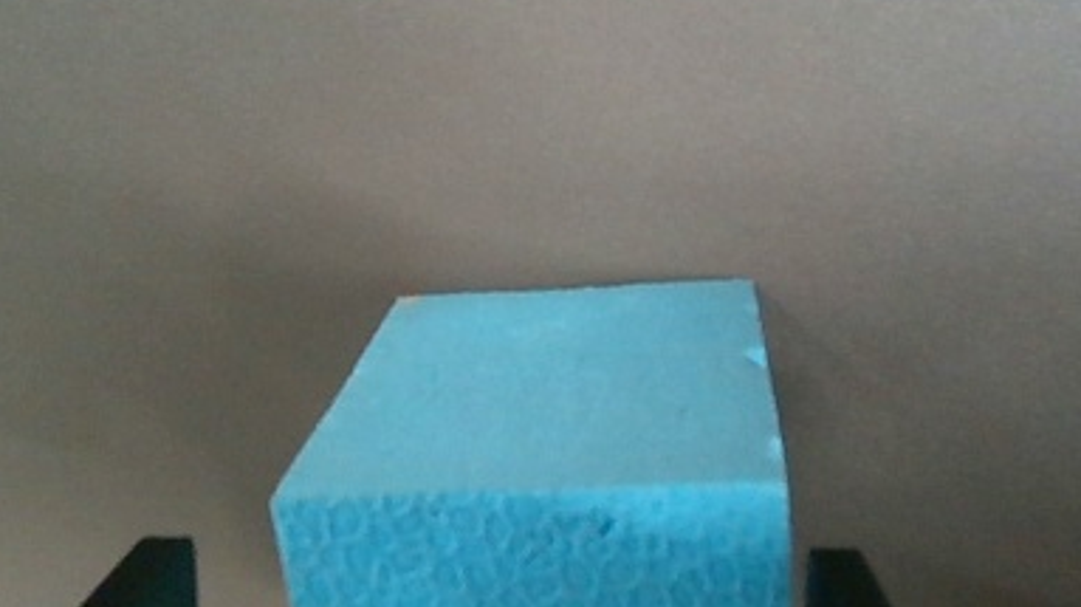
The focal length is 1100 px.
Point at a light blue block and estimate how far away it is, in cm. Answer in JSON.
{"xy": [534, 506], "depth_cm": 12.1}
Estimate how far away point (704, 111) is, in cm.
16.7
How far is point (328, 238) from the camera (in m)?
0.179
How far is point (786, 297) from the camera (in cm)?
17.5
